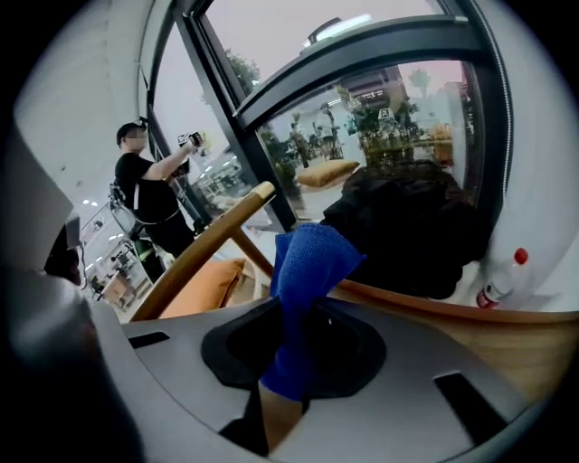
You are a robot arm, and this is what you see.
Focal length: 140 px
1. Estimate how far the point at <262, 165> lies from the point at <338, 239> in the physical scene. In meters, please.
0.646 m
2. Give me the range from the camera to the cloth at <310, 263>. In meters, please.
0.094 m
